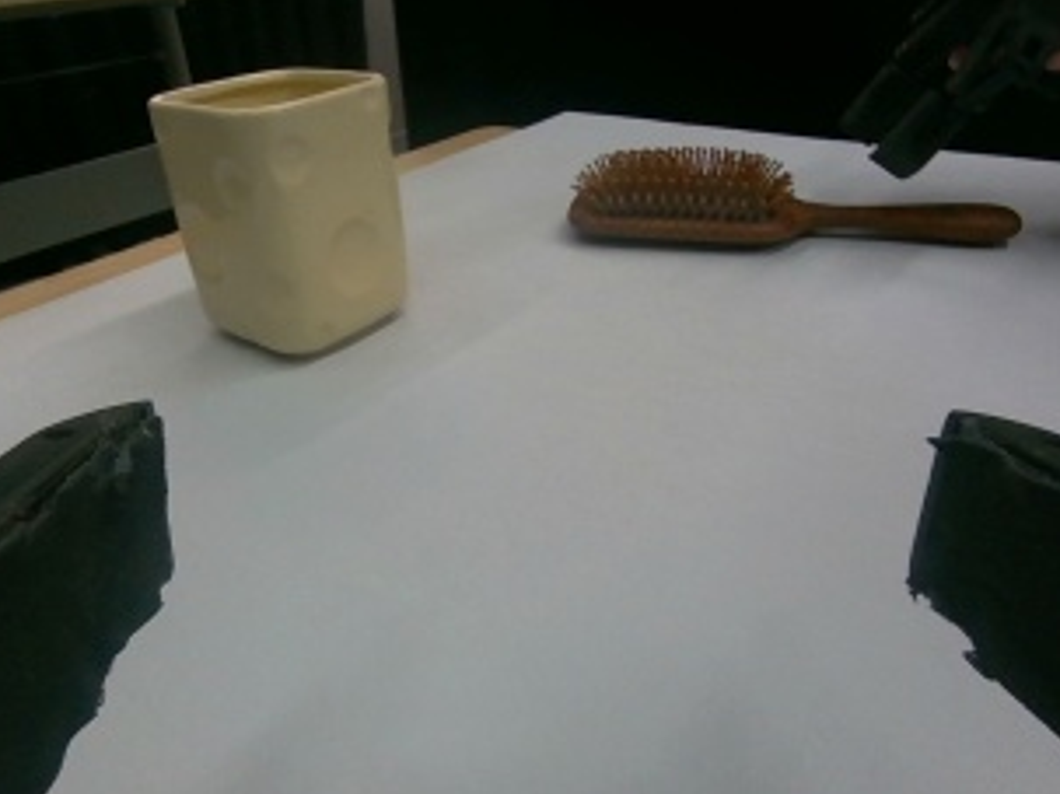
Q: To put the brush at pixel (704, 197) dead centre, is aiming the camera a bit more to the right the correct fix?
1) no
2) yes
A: 2
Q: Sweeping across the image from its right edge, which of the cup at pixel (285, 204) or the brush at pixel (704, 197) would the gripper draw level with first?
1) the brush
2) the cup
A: 1
